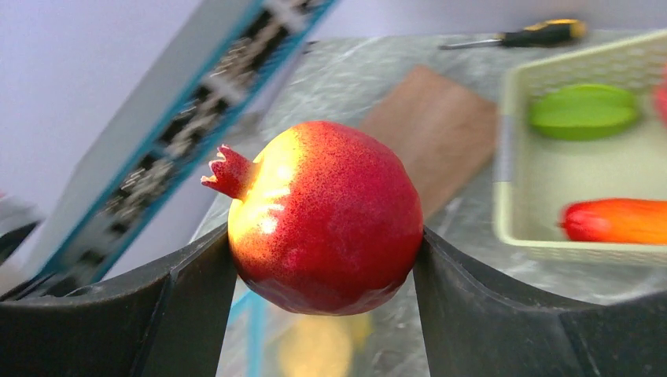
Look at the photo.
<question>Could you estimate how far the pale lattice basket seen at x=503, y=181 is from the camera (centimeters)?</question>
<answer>Estimated at 33.2 centimeters.</answer>
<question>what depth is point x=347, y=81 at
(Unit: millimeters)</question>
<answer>Roughly 683 millimeters from the viewpoint.</answer>
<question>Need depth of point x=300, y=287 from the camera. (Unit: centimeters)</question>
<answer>10.5 centimeters, roughly.</answer>
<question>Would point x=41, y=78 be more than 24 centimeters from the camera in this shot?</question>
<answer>Yes.</answer>
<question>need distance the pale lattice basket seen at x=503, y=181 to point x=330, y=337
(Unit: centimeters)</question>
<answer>Roughly 22.6 centimeters.</answer>
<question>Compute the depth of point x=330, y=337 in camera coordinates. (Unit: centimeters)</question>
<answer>It's 32.5 centimeters away.</answer>
